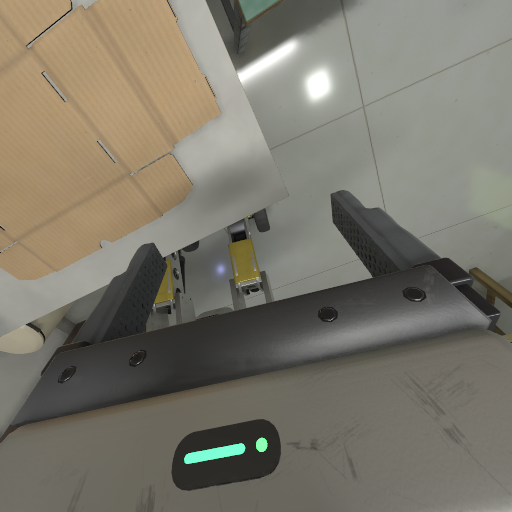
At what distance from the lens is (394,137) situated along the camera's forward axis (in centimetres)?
107.9

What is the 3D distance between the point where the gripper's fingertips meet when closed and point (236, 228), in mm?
532

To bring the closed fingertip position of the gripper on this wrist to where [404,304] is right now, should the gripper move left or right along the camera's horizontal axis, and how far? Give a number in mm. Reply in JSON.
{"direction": "right", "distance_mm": 42}

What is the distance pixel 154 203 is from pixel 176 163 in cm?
7.2

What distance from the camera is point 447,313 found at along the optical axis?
5.1cm

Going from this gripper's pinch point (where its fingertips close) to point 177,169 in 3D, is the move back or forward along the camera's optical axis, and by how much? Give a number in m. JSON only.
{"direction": "forward", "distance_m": 0.188}

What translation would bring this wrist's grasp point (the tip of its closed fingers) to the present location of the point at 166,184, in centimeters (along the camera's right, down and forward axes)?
(-12.2, -8.9, 19.8)

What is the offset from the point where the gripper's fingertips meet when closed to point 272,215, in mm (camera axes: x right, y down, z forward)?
(94, -195, 1102)

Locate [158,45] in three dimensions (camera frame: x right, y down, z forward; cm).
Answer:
(-10.7, -23.0, 26.4)

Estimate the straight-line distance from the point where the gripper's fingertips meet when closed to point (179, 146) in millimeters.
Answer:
239

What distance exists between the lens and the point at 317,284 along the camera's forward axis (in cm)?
155.8

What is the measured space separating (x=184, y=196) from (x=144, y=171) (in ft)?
0.20

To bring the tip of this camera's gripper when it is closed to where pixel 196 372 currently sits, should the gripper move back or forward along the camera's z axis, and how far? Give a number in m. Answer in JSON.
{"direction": "back", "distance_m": 0.096}

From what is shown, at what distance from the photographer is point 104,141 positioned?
12.33 inches

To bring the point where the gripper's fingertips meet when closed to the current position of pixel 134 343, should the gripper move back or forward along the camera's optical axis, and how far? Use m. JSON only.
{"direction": "back", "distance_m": 0.084}

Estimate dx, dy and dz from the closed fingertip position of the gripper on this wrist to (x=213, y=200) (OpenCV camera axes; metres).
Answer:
(-0.058, -0.071, 0.221)

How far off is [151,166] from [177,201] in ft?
0.19

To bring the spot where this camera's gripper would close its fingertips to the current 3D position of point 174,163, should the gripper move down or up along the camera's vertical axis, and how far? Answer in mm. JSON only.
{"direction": "up", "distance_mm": 113}

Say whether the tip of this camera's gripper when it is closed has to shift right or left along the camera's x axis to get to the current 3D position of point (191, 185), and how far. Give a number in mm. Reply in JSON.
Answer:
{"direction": "left", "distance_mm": 87}

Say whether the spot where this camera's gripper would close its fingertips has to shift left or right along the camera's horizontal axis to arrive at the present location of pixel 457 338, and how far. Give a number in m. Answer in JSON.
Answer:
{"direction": "right", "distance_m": 0.047}
